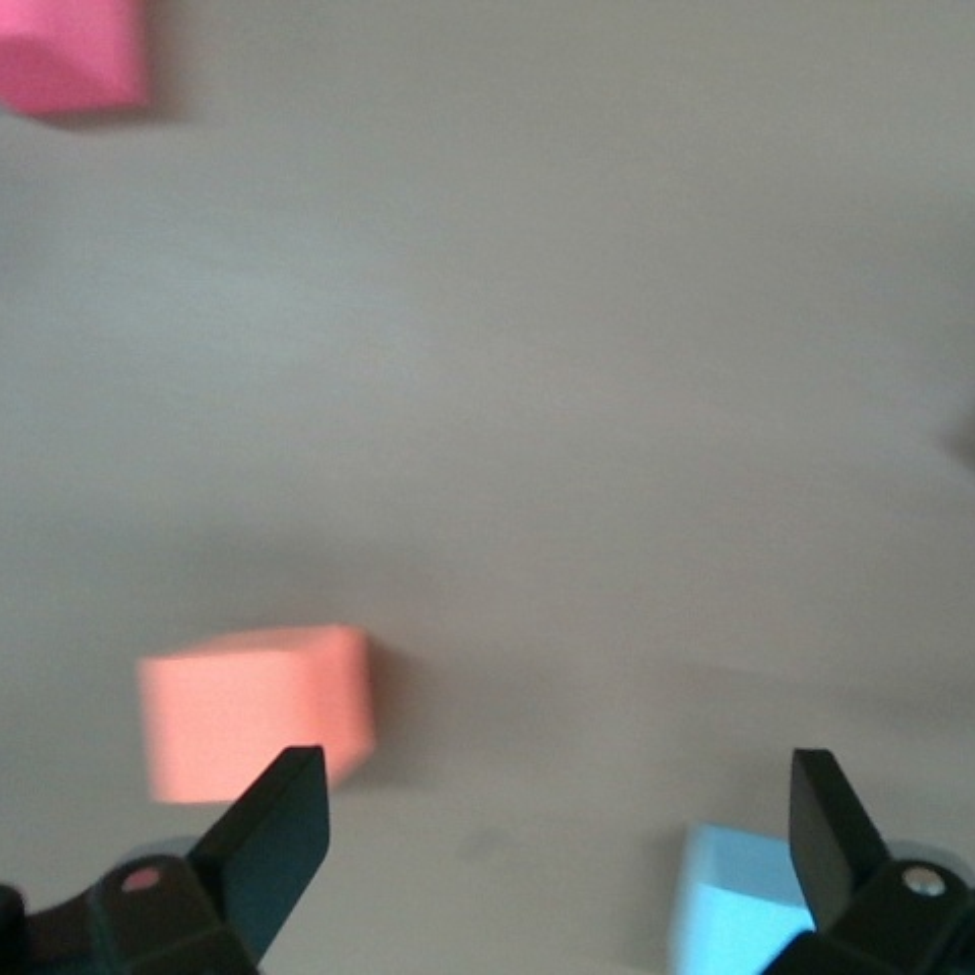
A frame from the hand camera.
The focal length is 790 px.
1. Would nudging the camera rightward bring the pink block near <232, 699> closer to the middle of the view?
No.
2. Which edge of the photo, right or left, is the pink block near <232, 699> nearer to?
Left.
